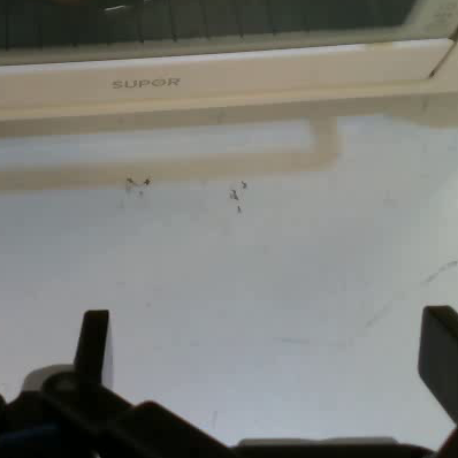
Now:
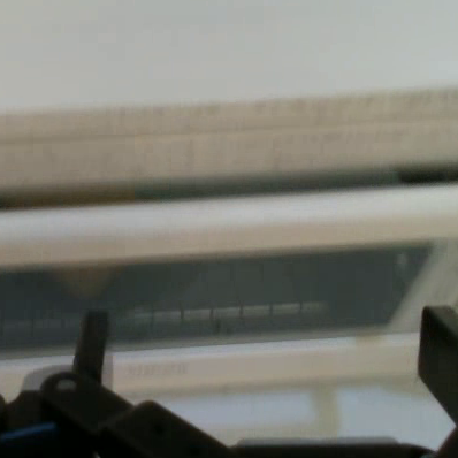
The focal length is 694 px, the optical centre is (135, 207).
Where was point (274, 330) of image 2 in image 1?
[276, 33]
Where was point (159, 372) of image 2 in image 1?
[147, 85]
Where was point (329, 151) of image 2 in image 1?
out of view
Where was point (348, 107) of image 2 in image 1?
out of view
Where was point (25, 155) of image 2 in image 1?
out of view
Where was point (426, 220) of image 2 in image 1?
out of view
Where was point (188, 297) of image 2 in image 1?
out of view
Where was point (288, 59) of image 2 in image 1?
out of view
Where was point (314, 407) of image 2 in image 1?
[311, 139]
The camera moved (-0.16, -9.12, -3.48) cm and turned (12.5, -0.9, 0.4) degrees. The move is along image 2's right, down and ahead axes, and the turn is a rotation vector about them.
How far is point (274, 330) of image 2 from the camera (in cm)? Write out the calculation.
In image 1: (276, 33)
Lens distortion: small
Corrected for the turn = (276, 33) rotated by (-12.5, 0.9, -0.4) degrees = (282, 187)
Disparity in y = 187 - 330 = -143 px
Pixels from centre = 187 - 207 = -20 px
Depth = (focal length × move down - pixels from centre × move ahead) / disparity = (694 × (-9.12) - (-20) × (-3.48)) / (-143) = (-6329.28 - 69.6) / (-143) = -6398.88 / (-143) = 44.7 cm
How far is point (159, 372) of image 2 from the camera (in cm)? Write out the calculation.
In image 1: (147, 85)
Lens distortion: small
Corrected for the turn = (147, 85) rotated by (-12.5, 0.9, -0.4) degrees = (157, 238)
Disparity in y = 238 - 372 = -134 px
Pixels from centre = 238 - 207 = 31 px
Depth = (focal length × move down - pixels from centre × move ahead) / disparity = (694 × (-9.12) - 31 × (-3.48)) / (-134) = (-6329.28 - (-107.88)) / (-134) = -6221.4 / (-134) = 46.4 cm
